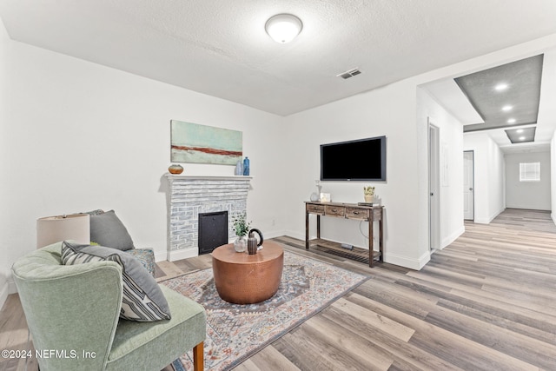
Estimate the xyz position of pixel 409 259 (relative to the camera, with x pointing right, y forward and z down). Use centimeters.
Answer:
(180, 333, 101)

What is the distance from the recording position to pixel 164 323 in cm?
122

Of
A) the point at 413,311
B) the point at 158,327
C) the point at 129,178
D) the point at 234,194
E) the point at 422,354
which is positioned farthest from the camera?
the point at 234,194

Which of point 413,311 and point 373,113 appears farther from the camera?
point 373,113

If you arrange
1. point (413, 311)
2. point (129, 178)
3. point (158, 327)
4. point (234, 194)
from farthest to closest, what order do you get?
point (234, 194) → point (129, 178) → point (413, 311) → point (158, 327)

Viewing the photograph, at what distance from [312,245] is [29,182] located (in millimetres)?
3933

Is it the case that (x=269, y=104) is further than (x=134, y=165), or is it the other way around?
(x=269, y=104)

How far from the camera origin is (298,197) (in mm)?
5035

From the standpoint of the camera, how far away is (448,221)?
4602 mm

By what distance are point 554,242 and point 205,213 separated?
21.1 ft

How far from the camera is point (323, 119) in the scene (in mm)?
4535

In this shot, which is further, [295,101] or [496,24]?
[295,101]

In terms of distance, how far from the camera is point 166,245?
143 inches

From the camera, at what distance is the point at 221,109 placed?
427 cm

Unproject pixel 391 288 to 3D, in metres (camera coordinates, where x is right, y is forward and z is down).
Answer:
(1.24, 2.66, 1.13)

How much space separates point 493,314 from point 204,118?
14.1ft

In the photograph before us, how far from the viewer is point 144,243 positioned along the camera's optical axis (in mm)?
3424

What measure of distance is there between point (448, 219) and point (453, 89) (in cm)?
237

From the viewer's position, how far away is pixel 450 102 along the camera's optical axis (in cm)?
417

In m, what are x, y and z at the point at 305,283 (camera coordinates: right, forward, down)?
(0.31, 2.76, 1.11)

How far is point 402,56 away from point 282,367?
321 cm

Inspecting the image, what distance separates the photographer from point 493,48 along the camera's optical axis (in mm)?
2588

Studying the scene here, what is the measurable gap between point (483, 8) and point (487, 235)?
194 inches
